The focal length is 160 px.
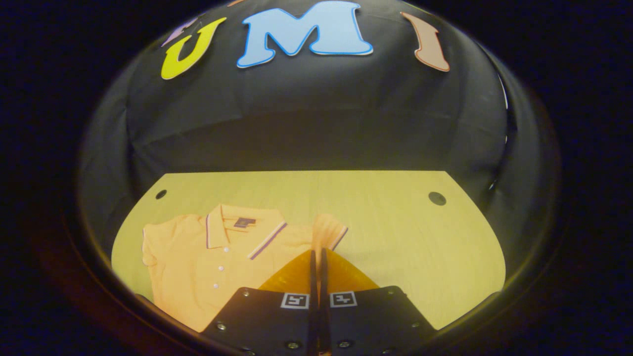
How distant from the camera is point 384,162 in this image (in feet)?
1.42

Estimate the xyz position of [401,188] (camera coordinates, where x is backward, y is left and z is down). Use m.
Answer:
(-0.351, -0.207, 0.017)

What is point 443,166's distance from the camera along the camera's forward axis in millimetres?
432

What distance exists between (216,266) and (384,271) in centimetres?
25.9

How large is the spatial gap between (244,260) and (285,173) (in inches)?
10.97

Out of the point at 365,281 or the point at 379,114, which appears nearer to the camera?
the point at 365,281

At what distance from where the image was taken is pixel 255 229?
9.86 inches

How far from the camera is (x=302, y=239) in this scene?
0.24 metres

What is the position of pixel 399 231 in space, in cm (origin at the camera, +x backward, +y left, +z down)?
(-24.7, -14.9, 10.1)

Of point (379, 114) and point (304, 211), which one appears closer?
point (304, 211)

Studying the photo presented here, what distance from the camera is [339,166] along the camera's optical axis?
0.44 m

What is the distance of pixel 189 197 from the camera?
32.6 centimetres

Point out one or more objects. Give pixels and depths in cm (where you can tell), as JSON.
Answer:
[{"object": "sleeve", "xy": [327, 232]}, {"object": "pale wooden table", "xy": [395, 222], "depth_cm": 26.4}, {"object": "orange polo shirt", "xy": [198, 257], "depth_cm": 18.4}]

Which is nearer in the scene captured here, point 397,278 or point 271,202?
point 397,278

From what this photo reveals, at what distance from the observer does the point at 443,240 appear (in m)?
0.21

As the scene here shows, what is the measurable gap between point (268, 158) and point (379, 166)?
1.050ft

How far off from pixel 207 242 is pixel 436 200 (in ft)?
1.63

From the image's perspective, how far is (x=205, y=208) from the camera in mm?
296
